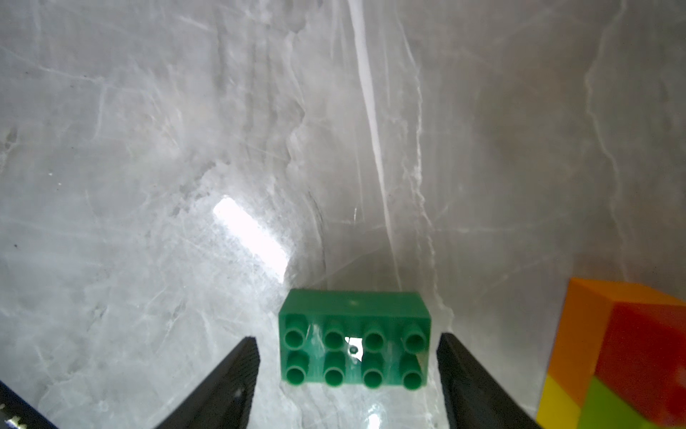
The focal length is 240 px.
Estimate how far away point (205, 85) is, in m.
0.104
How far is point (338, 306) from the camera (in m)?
0.105
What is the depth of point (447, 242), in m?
0.112
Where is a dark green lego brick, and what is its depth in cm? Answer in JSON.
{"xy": [353, 337], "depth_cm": 10.0}
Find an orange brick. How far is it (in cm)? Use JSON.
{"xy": [591, 298], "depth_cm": 10.2}
